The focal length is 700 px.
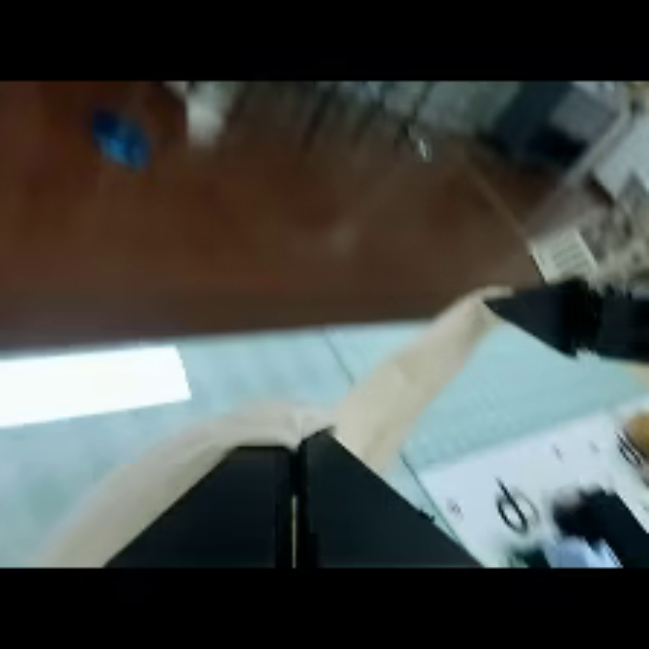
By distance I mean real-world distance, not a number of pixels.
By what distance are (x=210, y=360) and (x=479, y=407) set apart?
581 mm

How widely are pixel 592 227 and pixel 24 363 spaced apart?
15.297ft

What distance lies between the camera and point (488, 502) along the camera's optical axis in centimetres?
110.2

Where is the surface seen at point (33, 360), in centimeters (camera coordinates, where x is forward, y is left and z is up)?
(76.4, 29.5, -2.7)

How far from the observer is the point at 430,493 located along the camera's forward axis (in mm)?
1030

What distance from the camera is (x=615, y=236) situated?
463.5 cm

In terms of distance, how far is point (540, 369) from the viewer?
154.9 centimetres

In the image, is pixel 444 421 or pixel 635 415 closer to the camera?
pixel 444 421

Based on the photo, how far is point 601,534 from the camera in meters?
1.172

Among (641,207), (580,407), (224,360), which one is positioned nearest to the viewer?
(224,360)

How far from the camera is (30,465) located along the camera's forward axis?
2.261 ft

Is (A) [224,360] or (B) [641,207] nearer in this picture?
(A) [224,360]

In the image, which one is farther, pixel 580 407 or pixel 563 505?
pixel 580 407

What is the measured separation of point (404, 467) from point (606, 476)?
1.961 ft

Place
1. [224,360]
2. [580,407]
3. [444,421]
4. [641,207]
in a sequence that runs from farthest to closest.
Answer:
[641,207]
[580,407]
[444,421]
[224,360]

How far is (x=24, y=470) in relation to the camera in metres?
0.682

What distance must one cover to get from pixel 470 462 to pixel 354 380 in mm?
245

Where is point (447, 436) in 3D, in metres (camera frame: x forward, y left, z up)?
(1.158, -0.241, -0.167)

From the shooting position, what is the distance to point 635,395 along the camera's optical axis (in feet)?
5.917

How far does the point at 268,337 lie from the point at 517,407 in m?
0.596

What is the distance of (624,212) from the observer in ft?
14.995

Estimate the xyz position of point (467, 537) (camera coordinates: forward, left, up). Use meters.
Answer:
(1.016, -0.242, -0.295)

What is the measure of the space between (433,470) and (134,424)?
0.494m
